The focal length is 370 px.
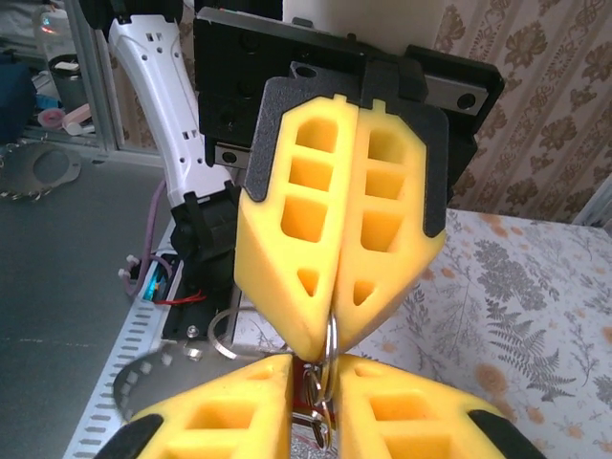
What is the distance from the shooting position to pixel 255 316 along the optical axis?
47.9 cm

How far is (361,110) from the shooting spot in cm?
10.0

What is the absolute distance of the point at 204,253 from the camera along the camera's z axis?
0.400 meters

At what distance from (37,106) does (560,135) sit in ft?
3.450

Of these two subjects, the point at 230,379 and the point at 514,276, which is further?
the point at 514,276

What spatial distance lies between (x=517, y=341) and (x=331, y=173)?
1.743ft

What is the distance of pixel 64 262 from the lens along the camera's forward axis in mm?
496

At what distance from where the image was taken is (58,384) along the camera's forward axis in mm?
380

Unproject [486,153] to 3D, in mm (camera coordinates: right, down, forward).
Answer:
(351, -150, 735)

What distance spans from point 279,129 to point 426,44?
7.2cm

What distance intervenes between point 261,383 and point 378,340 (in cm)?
43.0

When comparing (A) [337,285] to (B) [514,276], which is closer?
(A) [337,285]

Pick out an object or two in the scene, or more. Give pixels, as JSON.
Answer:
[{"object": "keyring", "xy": [330, 347]}]

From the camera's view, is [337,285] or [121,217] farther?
[121,217]

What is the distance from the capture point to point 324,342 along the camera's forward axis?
0.262 feet

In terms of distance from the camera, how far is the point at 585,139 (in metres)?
0.712

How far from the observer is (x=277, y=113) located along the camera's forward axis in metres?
0.096

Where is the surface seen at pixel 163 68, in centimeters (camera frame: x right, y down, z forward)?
(-15.2, -16.8, 38.7)
